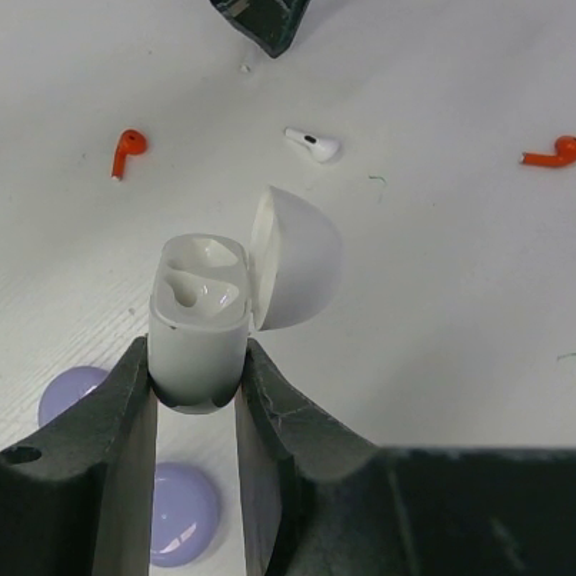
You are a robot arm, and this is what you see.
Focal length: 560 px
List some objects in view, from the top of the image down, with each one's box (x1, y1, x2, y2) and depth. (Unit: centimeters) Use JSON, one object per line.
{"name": "white earbud", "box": [284, 127, 342, 163], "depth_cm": 32.0}
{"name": "red earbud", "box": [111, 129, 147, 180], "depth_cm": 33.7}

